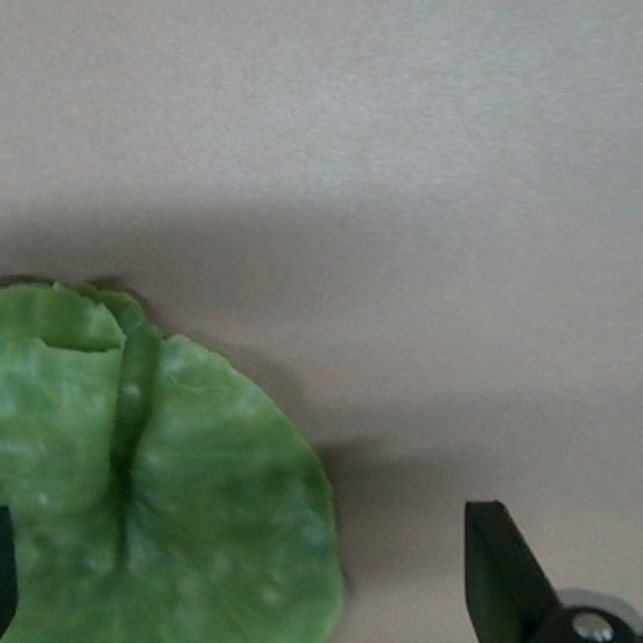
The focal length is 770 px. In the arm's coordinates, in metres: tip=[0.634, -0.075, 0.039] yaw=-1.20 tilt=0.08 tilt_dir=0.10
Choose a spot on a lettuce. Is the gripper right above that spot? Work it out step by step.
Lettuce: at (165, 495)
Spot straight below the gripper: (246, 460)
Offset right in the picture: about -0.021 m
Offset up in the picture: about -0.008 m
Picture right, in the arm's axes = (cos(yaw), sin(yaw)) = (cos(-1.20), sin(-1.20)) = (0.362, -0.932)
Picture up, in the arm's axes = (-sin(yaw), cos(yaw)) = (0.932, 0.362)
Move = offset right * picture right + offset up * picture up = -0.021 * (0.362, -0.932) + (-0.008) * (0.932, 0.362) = (-0.015, 0.017) m
Goal = tip + move = (0.634, -0.075) + (-0.015, 0.017) = (0.619, -0.058) m
Length of the move = sqrt((-0.015)^2 + 0.017^2) = 0.023 m
Lined up (within 0.02 m)? 0.023 >= 0.02, so no
